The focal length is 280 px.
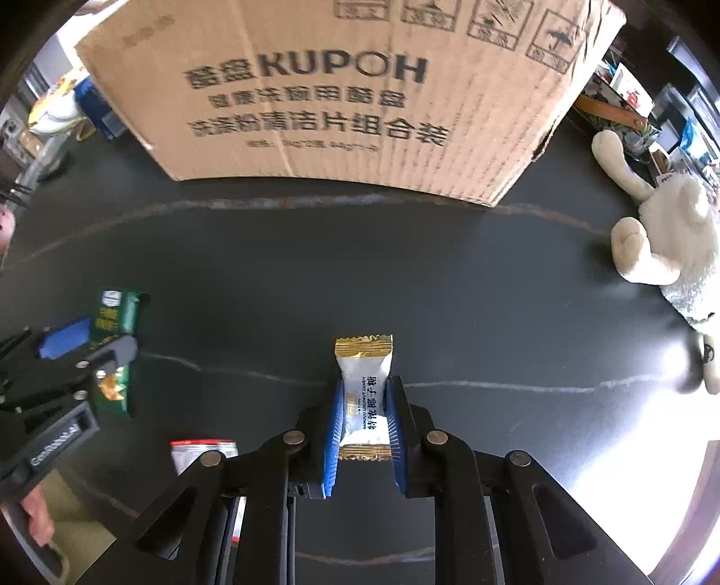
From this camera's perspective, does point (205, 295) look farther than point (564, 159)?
No

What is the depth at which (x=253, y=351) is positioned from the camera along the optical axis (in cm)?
13.7

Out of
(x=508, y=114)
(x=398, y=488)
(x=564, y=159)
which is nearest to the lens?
(x=508, y=114)

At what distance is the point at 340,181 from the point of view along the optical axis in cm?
16.0

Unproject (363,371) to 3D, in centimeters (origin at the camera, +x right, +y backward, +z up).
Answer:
(0.0, -11.8, -2.7)

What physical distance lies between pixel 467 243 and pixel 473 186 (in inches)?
1.34

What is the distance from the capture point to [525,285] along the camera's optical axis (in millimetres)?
147

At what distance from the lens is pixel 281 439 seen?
0.246 feet

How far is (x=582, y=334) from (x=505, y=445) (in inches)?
3.51

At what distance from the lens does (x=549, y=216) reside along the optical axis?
0.16 m

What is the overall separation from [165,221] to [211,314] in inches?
3.46

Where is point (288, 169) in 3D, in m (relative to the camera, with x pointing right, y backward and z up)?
(-0.046, -0.148, 0.085)

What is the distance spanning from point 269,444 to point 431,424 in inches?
2.09

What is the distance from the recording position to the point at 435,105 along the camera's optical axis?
8.8 cm

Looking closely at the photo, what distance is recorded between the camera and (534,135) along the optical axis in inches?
3.43

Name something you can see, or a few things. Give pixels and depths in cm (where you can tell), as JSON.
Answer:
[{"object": "small red-and-white packet", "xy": [186, 454], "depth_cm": 11.9}, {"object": "white plush toy", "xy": [666, 252]}, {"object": "dark table", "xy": [315, 279], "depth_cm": 14.6}, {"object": "large cardboard box", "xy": [351, 90], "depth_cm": 8.7}]

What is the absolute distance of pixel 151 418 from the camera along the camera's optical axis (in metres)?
0.13

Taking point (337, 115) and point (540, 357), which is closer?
point (337, 115)
